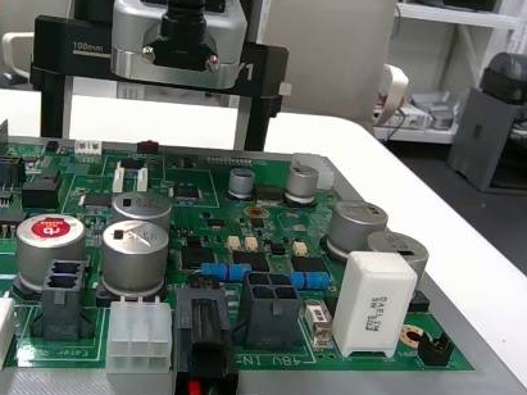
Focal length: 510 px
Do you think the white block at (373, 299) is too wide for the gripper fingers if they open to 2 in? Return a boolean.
false
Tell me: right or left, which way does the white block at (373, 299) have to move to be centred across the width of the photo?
left
